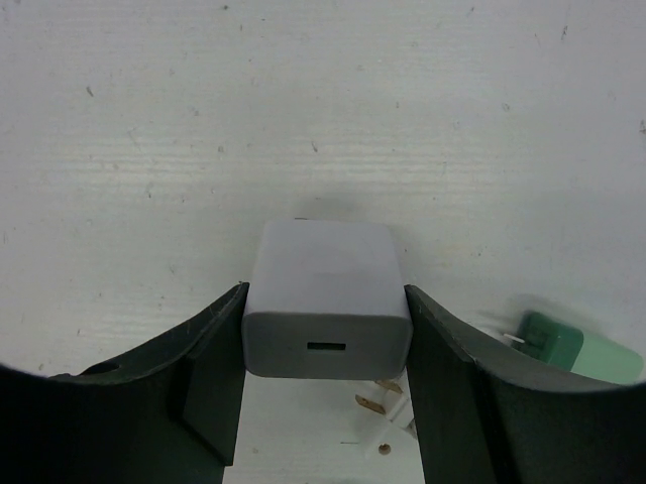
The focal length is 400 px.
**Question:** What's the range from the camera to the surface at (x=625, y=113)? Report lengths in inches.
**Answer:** 7.2 in

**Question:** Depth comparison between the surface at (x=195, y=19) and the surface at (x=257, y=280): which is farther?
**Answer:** the surface at (x=195, y=19)

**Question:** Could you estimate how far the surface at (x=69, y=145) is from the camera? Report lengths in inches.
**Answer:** 7.2 in

